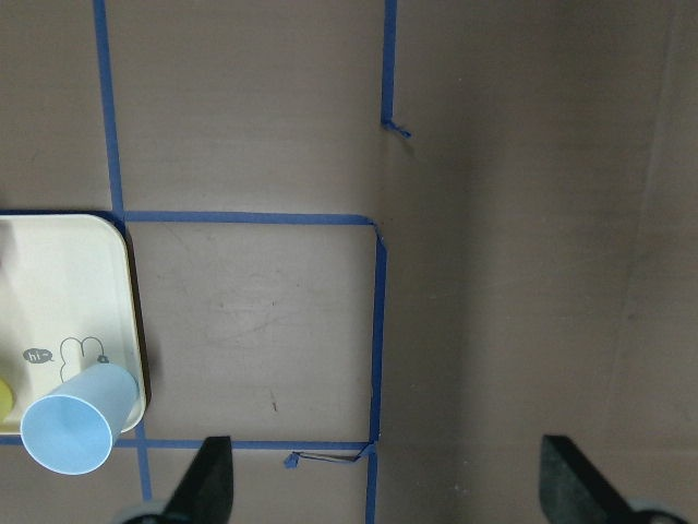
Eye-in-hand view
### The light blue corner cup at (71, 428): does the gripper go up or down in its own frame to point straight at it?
down

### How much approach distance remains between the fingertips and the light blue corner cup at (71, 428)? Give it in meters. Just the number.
0.297

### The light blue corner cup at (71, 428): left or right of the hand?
left

